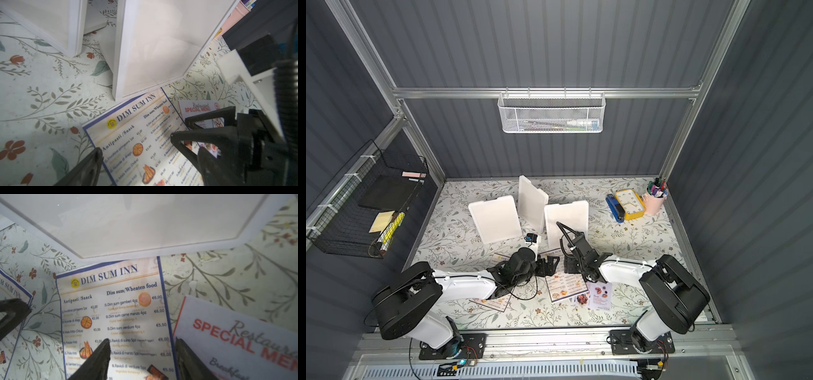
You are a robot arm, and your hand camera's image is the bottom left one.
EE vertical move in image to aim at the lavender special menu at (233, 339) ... up
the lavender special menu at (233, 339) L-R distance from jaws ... 3 inches to the right
